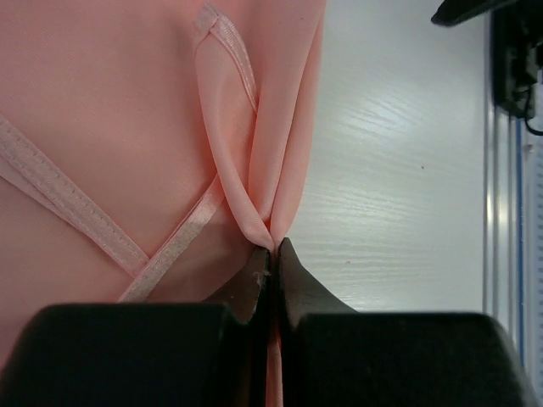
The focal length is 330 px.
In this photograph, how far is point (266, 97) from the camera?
0.137 metres

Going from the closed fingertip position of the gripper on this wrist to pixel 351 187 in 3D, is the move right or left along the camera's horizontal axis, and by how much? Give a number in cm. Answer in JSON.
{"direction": "right", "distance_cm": 4.4}

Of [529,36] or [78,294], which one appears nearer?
[78,294]

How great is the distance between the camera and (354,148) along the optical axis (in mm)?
192

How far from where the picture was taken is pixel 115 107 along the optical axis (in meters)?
0.118

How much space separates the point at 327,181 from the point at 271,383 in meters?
0.105

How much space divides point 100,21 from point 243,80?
0.177ft

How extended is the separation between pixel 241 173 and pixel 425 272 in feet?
0.516

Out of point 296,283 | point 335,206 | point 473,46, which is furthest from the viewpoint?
point 473,46

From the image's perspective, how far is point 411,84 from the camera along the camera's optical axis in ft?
0.755

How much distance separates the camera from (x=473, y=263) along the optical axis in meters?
0.265

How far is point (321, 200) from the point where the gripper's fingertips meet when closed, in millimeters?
42

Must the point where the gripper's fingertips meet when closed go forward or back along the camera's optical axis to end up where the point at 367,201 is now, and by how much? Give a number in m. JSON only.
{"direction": "forward", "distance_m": 0.047}

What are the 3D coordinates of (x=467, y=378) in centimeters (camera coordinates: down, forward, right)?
(1.6, 3.0, 1.8)

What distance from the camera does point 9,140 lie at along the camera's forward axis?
0.330 feet

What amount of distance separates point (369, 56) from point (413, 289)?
15.2cm

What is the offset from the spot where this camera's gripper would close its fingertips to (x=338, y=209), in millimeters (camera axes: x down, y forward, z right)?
(-16, 33, 36)

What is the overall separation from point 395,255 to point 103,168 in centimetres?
17.0

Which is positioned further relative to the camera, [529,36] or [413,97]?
[529,36]

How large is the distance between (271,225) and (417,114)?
0.155m

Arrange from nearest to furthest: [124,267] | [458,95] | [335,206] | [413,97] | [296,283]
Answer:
[296,283]
[124,267]
[335,206]
[413,97]
[458,95]

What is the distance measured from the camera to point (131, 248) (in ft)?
0.388

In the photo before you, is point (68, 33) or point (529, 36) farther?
point (529, 36)

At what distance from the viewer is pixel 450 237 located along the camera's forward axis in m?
0.248

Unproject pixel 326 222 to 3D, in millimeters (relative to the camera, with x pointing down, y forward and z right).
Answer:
(9, 176, 26)

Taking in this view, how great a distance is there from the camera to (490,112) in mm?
299

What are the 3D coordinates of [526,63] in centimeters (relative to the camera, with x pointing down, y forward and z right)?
(-13.6, 31.5, 24.0)
